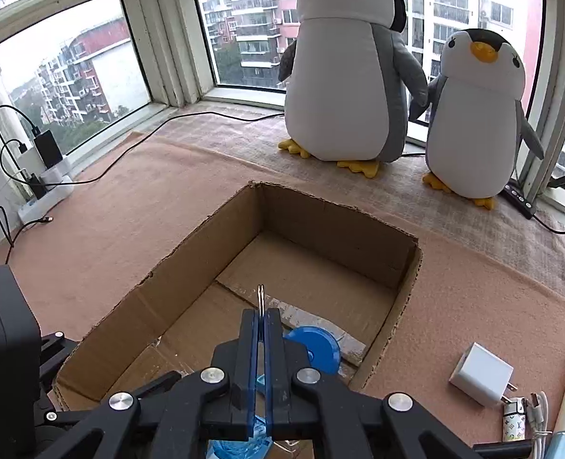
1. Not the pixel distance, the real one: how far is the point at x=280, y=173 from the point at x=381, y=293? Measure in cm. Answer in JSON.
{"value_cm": 21.5}
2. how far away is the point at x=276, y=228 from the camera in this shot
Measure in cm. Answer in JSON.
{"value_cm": 29.9}
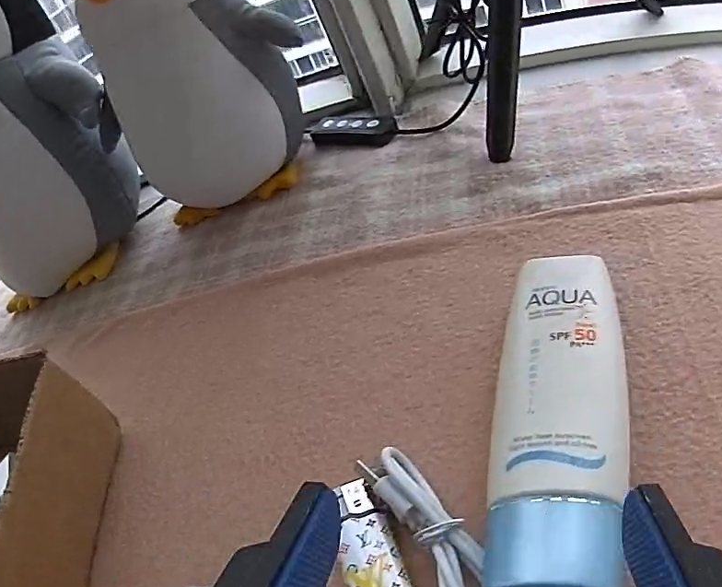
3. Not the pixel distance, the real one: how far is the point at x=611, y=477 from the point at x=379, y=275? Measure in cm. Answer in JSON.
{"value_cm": 16.6}
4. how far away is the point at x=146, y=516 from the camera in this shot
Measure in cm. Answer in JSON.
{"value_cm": 24.7}
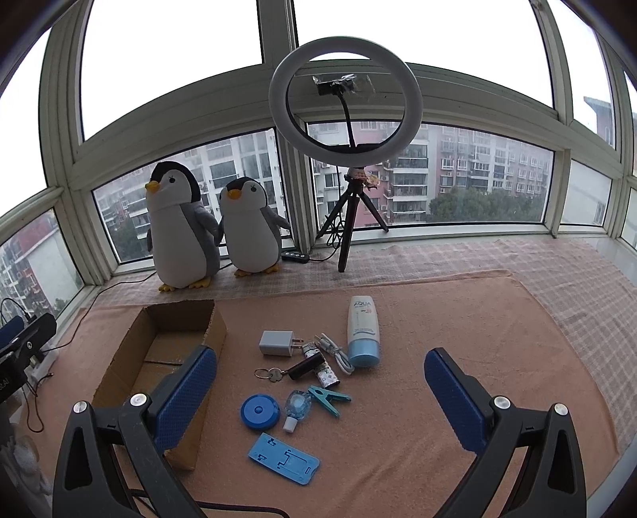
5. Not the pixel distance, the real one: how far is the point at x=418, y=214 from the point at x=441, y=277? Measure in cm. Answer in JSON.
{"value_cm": 24.0}
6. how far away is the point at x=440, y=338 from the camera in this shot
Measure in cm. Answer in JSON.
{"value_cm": 34.1}
